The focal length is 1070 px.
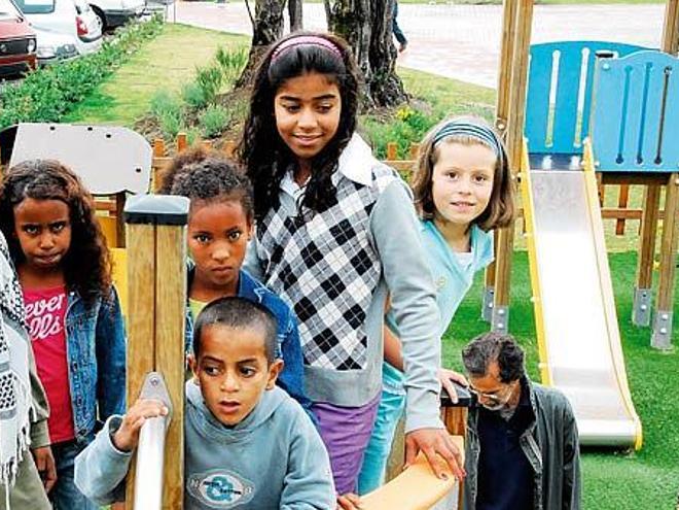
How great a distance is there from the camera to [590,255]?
6.09m

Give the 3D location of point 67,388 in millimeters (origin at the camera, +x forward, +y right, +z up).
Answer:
(2645, -679, -334)

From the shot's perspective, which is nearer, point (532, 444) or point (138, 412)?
point (138, 412)

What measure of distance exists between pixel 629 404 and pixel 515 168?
1.61 m

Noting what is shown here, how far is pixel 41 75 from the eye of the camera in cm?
1207

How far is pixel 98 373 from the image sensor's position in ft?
8.86

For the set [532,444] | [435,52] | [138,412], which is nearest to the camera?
[138,412]

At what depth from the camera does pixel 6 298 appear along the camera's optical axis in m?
2.36

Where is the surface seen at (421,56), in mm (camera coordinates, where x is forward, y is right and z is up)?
(19215, 1461, 3552)

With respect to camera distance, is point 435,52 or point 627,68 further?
point 435,52

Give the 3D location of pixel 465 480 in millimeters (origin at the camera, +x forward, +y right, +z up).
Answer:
(3276, 383, -686)

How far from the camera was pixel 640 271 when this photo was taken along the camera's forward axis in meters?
6.86

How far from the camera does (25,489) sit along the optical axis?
2461 millimetres

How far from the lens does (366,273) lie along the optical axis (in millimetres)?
2225

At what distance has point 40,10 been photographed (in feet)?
53.1

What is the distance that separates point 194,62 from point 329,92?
15.6 meters

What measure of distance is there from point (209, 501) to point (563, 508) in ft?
6.61

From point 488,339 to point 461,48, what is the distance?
58.6ft

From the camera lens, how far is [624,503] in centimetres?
482

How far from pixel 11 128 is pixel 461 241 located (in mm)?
2659

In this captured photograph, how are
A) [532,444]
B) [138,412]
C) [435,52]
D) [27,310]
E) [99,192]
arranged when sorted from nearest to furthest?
[138,412] → [27,310] → [532,444] → [99,192] → [435,52]

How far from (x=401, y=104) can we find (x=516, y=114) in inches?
252

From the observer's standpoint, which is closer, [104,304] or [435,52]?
[104,304]
